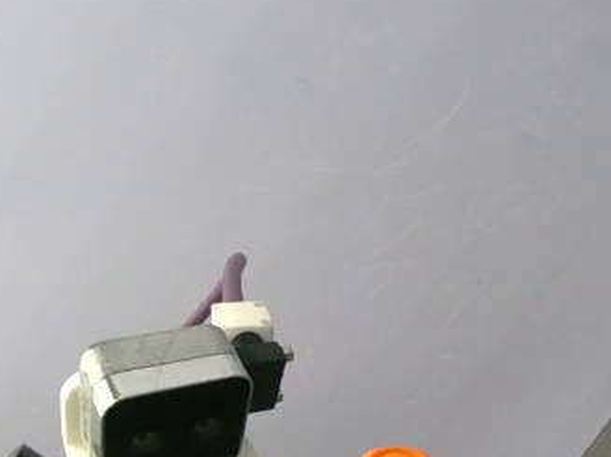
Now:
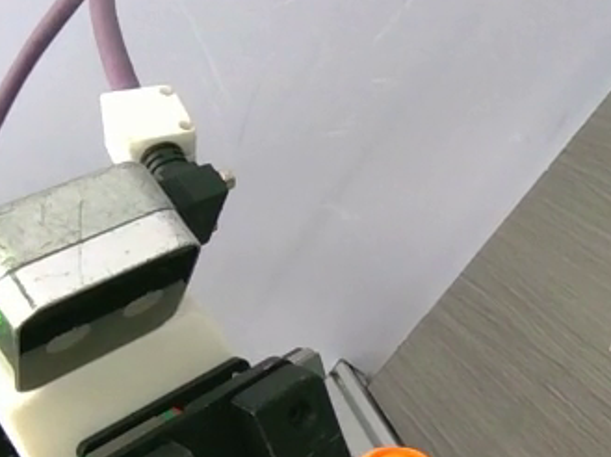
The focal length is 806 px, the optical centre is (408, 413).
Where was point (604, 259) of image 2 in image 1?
out of view
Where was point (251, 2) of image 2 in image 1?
[340, 298]
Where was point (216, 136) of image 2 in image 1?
[307, 404]
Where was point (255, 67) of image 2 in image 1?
[342, 348]
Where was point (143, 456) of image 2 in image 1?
moved
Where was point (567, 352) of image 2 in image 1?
out of view
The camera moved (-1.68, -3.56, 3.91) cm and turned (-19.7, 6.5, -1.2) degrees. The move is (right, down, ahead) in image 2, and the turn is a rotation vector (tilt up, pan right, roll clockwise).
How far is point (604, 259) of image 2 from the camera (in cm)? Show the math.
Same point in image 1: out of view, so can't triangulate
Estimated depth ≈ 60.5 cm
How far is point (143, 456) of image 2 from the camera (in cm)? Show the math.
Same point in image 1: it moved, so can't triangulate
Estimated depth ≈ 18.0 cm
